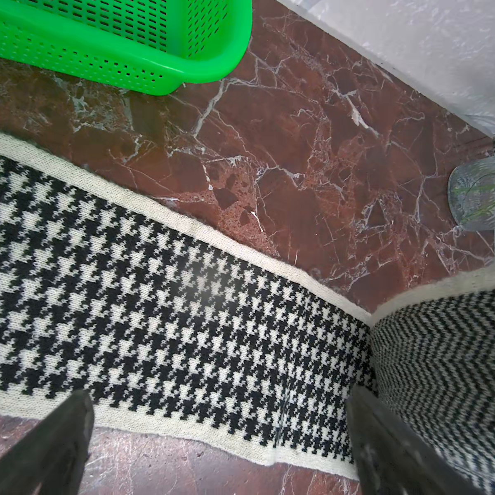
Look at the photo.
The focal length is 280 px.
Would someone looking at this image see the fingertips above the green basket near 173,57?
No.
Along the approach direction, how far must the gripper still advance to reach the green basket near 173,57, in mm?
174 millimetres along the approach axis.
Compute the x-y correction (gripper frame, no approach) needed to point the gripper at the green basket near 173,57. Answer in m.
Move 0.03 metres to the left and 0.11 metres up.
